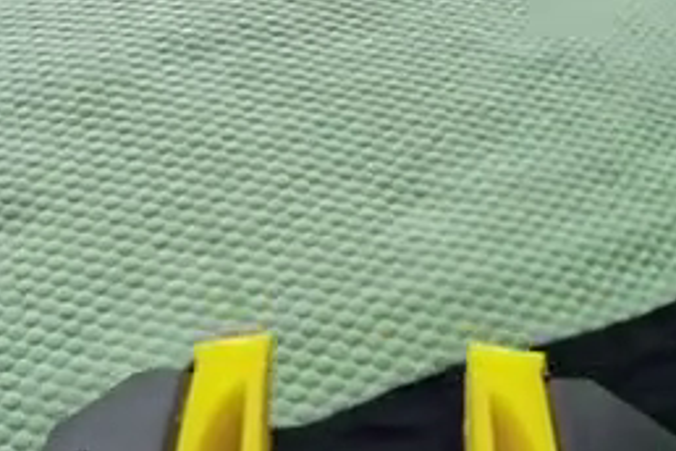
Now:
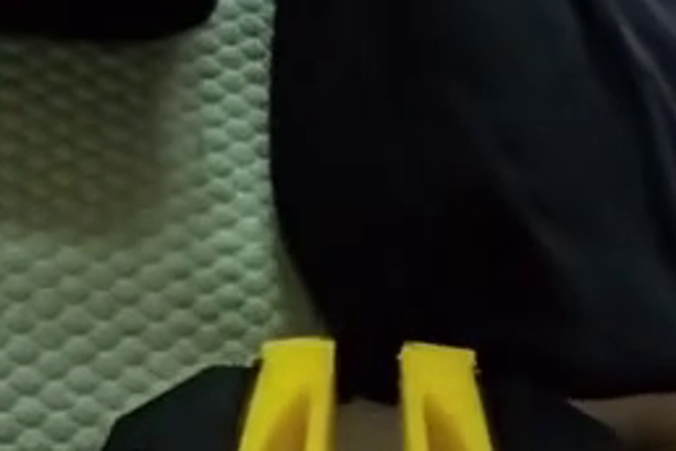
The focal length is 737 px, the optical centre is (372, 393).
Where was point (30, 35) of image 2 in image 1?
out of view
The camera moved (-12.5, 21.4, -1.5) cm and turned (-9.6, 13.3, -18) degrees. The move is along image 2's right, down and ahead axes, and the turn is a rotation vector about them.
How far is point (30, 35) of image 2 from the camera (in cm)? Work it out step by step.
Match in image 1: out of view, so can't triangulate
Depth ≈ 18.3 cm
